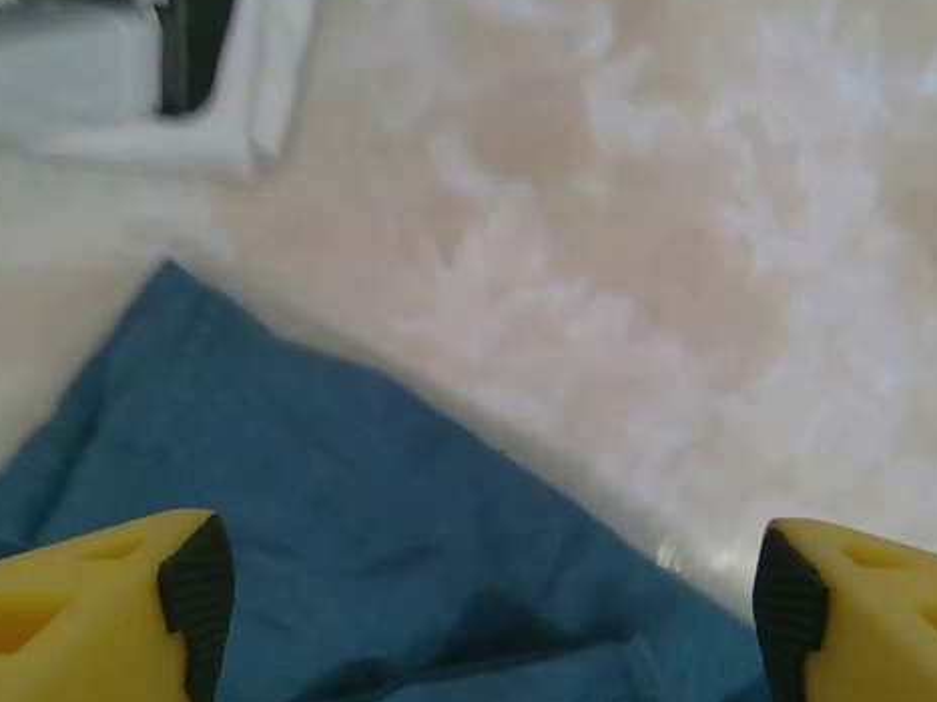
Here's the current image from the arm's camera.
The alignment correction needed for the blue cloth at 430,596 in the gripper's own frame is 0.6 inches to the left and 3.4 inches down.
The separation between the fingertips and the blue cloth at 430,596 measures 4.5 inches.
